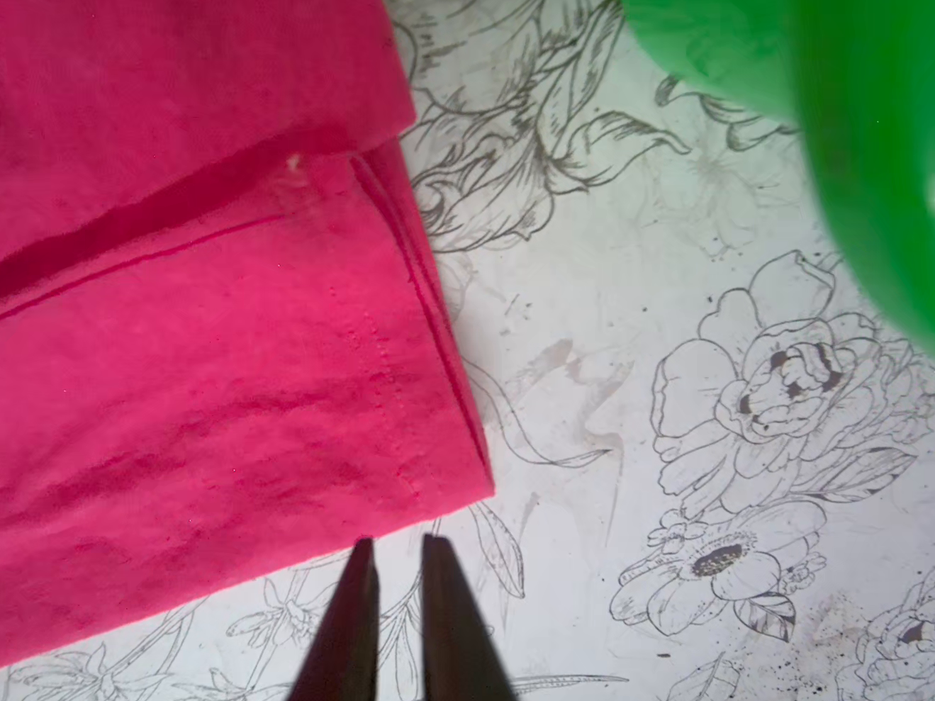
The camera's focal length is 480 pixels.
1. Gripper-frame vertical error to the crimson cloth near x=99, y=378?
up by 1.4 cm
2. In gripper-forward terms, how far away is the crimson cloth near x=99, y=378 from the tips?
around 4.0 cm
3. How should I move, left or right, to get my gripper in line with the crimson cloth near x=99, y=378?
left
